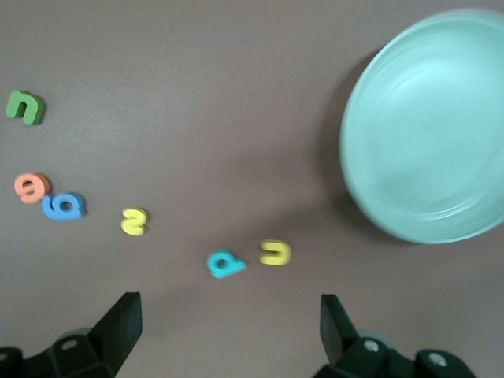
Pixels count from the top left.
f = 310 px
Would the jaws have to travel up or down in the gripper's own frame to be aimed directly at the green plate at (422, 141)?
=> up
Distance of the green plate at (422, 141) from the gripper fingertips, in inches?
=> ~9.2 inches
